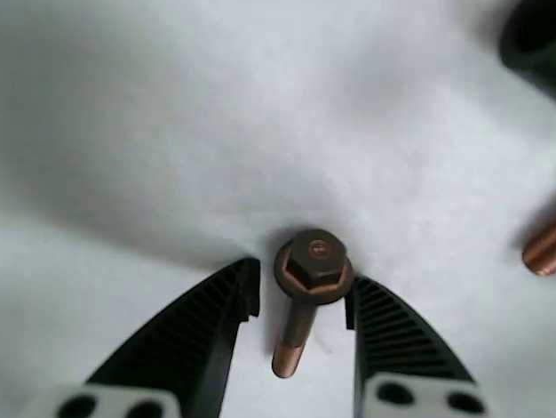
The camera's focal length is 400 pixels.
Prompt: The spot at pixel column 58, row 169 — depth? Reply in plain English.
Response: The depth of the spot at pixel column 58, row 169 is 3.9 inches.

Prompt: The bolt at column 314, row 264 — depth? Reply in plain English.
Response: The depth of the bolt at column 314, row 264 is 4.1 inches.

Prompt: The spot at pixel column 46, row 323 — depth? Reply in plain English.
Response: The depth of the spot at pixel column 46, row 323 is 5.3 inches.

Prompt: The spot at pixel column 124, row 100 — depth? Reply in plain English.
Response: The depth of the spot at pixel column 124, row 100 is 3.4 inches.

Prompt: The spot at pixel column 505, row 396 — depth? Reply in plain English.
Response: The depth of the spot at pixel column 505, row 396 is 6.3 inches.

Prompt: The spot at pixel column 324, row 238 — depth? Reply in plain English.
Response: The depth of the spot at pixel column 324, row 238 is 4.3 inches.

